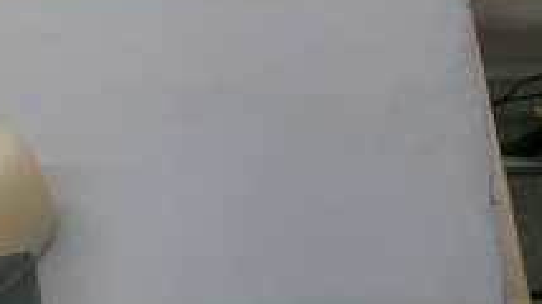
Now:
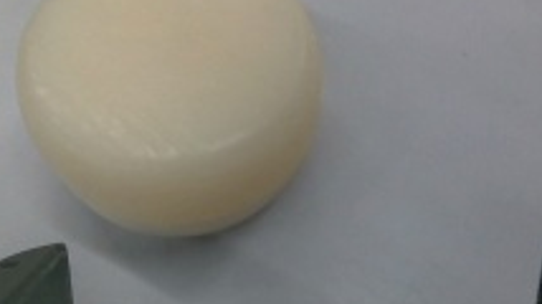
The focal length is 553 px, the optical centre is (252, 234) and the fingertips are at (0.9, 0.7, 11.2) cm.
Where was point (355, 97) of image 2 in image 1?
[90, 194]
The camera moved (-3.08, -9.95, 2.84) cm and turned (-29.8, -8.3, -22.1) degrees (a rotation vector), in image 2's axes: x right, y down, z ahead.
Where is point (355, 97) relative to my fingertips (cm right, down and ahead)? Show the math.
Match in image 1: (90, 194)
Lens distortion: small
Corrected for the turn = (90, 194) rotated by (29.8, 8.3, 22.1) degrees = (242, -183)
Parallax in y = -183 − 97 = -280 px
Pixels from centre = -183 − 234 = -417 px
Depth = (focal length × move down − pixels from centre × move ahead) / parallax = (553 × (-9.95) − (-417) × 2.84) / (-280) = (-5502.35 − (-1184.28)) / (-280) = -4318.07 / (-280) = 15.4 cm
Right of the camera = (x − centre x) × depth / focal length = (355 − 252) × 15.4 / 553 = 2.9 cm
Down from the camera = (y − centre y) × depth / focal length = (97 − 234) × 15.4 / 553 = -3.8 cm
From the fingertips = (right, down, depth) − fingertips = (2.9, -3.8, 15.4) − (0.9, 0.7, 11.2) = (2.0, -4.5, 4.2) cm
If I closed now, would that point be between the fingertips? no
